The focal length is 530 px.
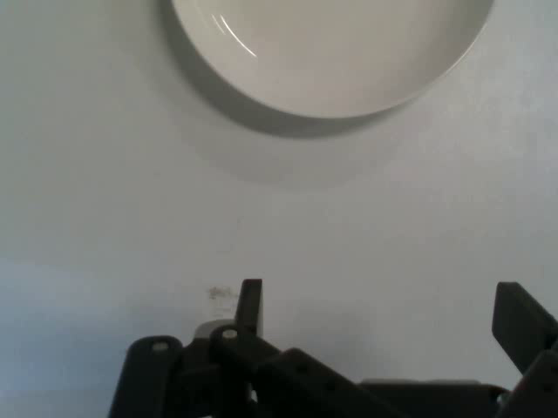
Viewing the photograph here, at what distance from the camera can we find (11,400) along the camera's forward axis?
313mm

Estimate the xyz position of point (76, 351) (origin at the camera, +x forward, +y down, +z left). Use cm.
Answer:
(31.2, 8.4, 11.9)

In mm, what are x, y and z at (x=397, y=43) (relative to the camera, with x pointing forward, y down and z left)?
(300, -93, -66)

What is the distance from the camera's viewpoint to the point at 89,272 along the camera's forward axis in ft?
1.025

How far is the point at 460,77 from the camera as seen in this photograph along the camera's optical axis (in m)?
0.309

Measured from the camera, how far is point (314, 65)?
30.0 cm

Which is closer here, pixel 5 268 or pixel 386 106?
pixel 386 106

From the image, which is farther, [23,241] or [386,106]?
[23,241]

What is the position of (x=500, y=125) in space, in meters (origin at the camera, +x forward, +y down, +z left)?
(0.308, -0.048, -0.128)

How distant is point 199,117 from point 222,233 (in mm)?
70

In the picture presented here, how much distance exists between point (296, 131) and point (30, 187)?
0.160 m

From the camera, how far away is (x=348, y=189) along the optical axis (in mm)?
309

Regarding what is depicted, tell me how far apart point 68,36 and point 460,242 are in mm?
260

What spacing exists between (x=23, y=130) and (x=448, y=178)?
0.251m

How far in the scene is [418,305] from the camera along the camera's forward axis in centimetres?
30.8

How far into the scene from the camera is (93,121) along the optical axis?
1.028ft

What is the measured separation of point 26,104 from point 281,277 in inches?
7.16

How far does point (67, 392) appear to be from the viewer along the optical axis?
312mm

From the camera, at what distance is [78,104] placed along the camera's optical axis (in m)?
0.313

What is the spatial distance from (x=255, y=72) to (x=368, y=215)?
104 mm
